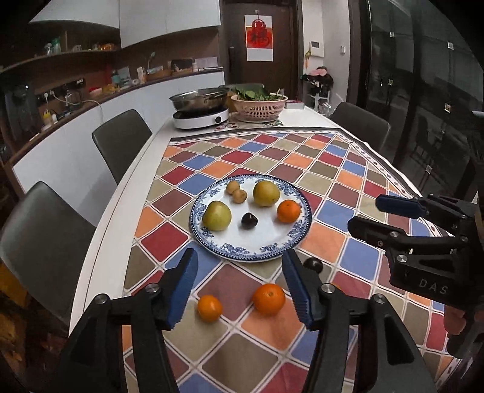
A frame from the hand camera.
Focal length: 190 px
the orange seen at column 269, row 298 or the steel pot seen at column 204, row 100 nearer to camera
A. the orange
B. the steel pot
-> A.
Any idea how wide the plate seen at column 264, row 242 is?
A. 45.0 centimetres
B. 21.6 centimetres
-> B.
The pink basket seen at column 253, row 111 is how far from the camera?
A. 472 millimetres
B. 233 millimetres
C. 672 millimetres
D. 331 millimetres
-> C.
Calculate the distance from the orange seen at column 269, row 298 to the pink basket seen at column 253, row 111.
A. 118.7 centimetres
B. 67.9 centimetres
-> B.
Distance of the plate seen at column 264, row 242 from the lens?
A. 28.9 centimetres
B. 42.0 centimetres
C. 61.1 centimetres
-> A.
